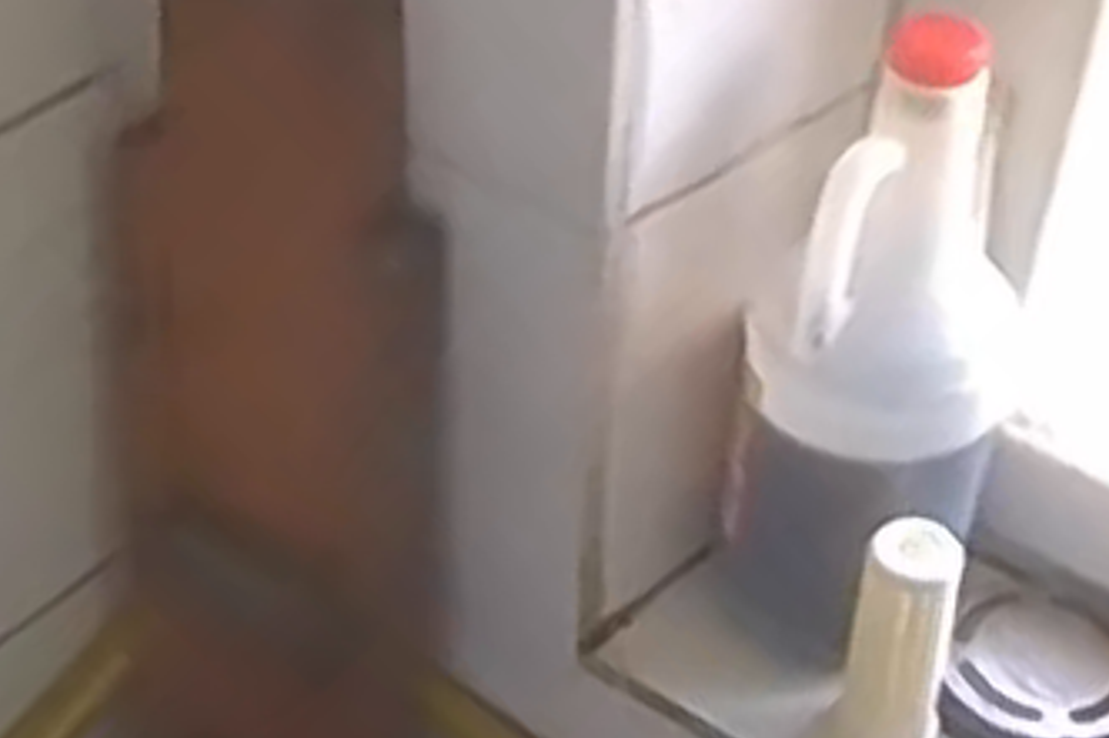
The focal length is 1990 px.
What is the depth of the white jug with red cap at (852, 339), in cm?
64.2
